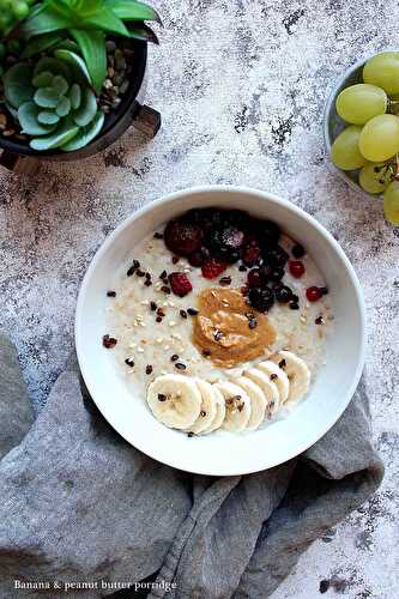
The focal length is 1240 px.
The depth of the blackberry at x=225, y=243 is 74 cm.
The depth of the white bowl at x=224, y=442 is 75 cm.
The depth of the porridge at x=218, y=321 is 75 cm.
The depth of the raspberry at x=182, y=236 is 74 cm.
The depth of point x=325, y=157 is 77 cm.
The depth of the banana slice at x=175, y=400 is 75 cm.
